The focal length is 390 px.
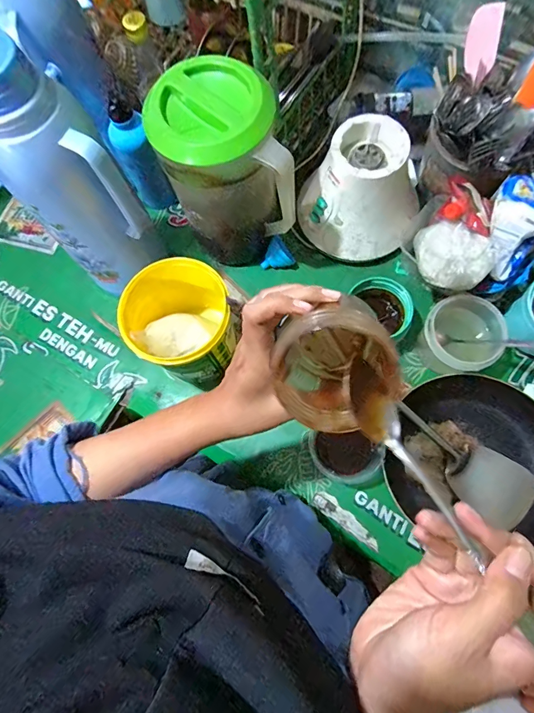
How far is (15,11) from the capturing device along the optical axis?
452mm

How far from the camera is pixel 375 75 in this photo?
2.213 feet

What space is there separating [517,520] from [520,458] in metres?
0.082

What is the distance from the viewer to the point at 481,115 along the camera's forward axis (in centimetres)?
48.4

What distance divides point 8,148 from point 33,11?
0.713ft

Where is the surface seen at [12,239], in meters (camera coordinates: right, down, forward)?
(-0.465, -0.214, 0.712)

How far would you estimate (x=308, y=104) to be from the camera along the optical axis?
63.4cm

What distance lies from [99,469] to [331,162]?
0.487 metres

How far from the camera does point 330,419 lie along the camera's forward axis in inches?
11.49

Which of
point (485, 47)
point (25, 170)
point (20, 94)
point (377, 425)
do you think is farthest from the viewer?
point (485, 47)

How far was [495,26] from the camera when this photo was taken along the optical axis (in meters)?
0.505

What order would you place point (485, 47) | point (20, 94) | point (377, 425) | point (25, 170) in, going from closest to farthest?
1. point (377, 425)
2. point (20, 94)
3. point (25, 170)
4. point (485, 47)

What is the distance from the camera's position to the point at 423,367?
1.993 ft

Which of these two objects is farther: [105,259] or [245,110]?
[105,259]

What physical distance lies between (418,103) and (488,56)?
11.5 centimetres

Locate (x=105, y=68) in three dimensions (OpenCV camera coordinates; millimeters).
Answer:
(-236, -419, 568)

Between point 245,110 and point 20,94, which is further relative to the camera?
point 245,110

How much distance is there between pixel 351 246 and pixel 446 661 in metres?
0.541

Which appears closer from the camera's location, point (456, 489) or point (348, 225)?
point (456, 489)

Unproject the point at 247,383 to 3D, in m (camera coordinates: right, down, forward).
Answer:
(-0.016, 0.022, 0.322)

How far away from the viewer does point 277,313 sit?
0.283m

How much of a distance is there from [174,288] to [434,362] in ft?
1.347

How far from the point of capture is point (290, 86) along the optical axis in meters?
0.576
